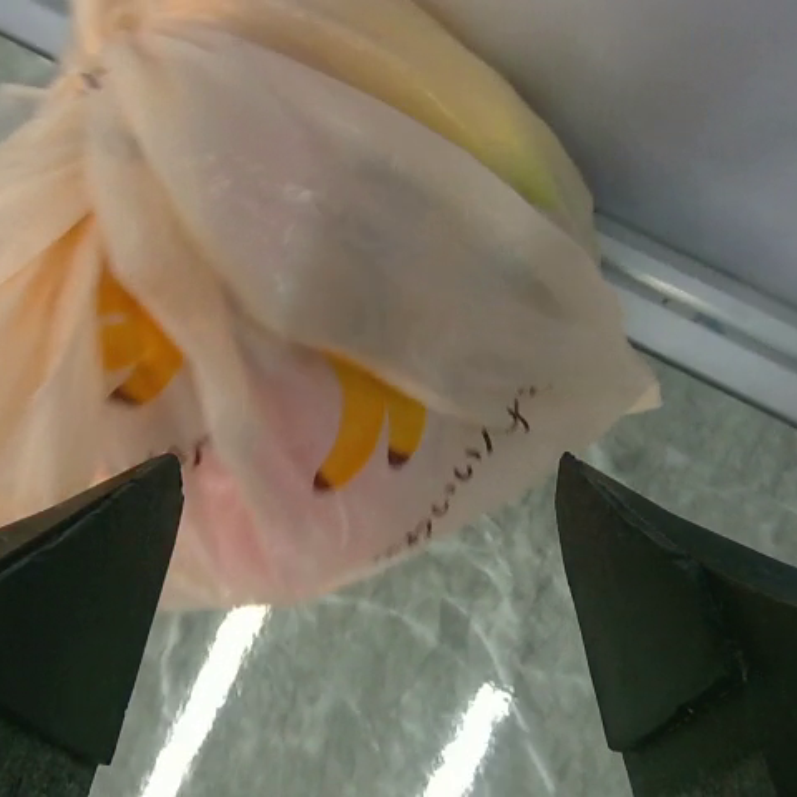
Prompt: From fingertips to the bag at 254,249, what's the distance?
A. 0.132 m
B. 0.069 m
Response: B

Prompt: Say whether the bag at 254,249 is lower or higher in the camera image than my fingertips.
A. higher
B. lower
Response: A

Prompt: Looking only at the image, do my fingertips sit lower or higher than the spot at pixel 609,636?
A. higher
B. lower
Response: A

